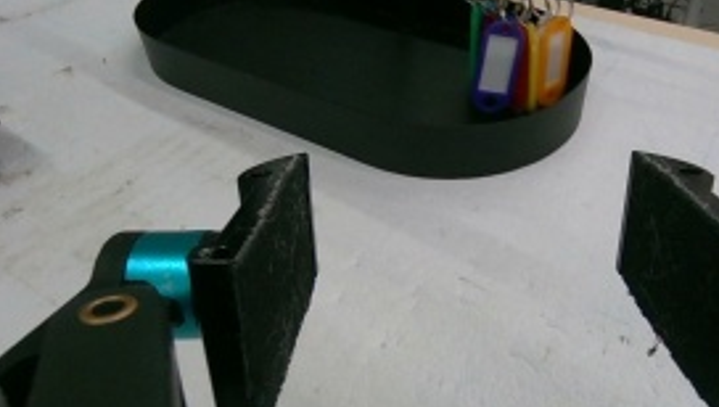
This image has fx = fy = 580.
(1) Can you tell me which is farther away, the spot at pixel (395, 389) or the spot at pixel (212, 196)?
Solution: The spot at pixel (212, 196) is the more distant one.
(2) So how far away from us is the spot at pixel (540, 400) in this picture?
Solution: Approximately 0.180 meters.
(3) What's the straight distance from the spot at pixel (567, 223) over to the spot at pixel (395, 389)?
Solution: I'd say 0.109 meters.
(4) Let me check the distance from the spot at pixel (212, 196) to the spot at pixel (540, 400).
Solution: ~0.172 meters
